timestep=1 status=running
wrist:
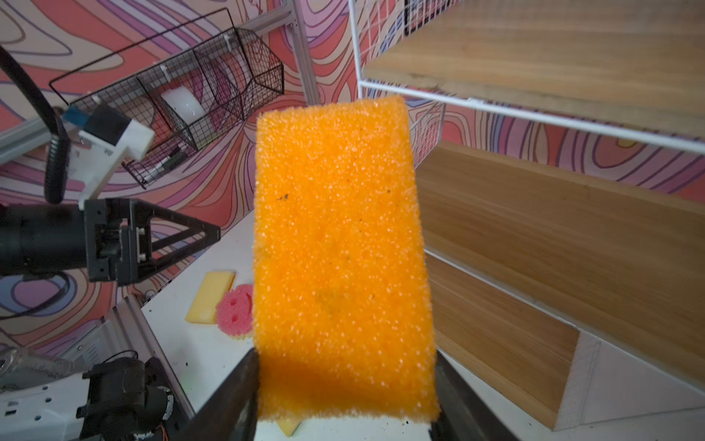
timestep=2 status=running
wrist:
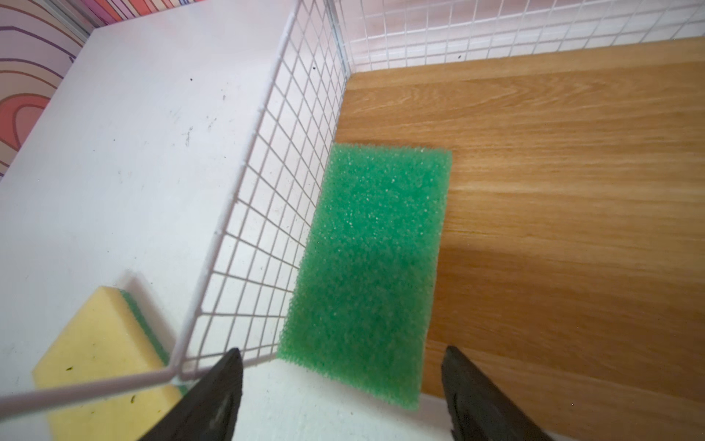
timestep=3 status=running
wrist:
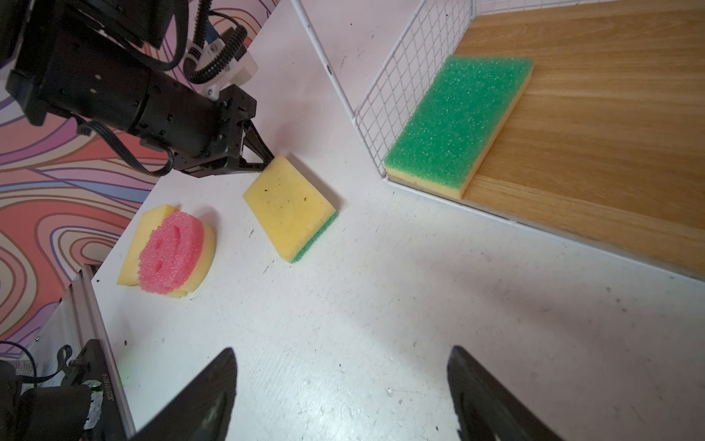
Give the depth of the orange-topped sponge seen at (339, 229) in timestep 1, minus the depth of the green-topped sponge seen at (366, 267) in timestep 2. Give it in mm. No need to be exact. -25mm.
